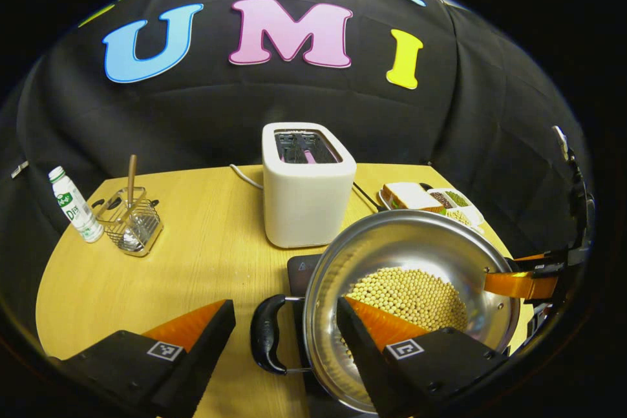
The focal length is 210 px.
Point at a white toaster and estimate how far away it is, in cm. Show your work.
Pixel: (311, 190)
Endpoints: (263, 185), (352, 183)
Size in pixels = √((352 - 263)² + (185 - 183)²) = 89 px
True size ≈ 11.5 cm
Distance = focal length × true size / size in pixels = 210 × 11.5 / 89 = 27.1 cm
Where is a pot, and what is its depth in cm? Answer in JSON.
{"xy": [412, 239], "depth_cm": 23.2}
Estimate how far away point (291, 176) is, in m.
0.243
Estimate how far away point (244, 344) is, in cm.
21.3
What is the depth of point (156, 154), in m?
0.580
